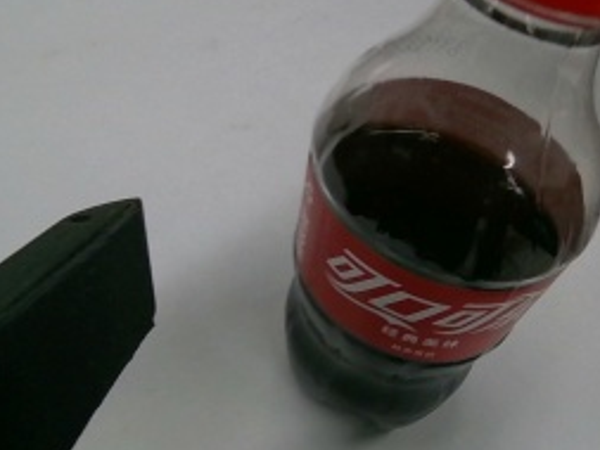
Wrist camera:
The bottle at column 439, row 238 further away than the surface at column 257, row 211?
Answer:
nope
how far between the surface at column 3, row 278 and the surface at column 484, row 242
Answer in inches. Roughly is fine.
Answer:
3 in
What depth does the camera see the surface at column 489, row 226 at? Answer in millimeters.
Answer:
100 mm
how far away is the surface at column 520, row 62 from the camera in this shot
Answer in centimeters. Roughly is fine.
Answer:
9 cm
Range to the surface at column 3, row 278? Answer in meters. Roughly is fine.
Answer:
0.07 m
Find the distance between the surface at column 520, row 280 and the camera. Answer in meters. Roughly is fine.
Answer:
0.10 m
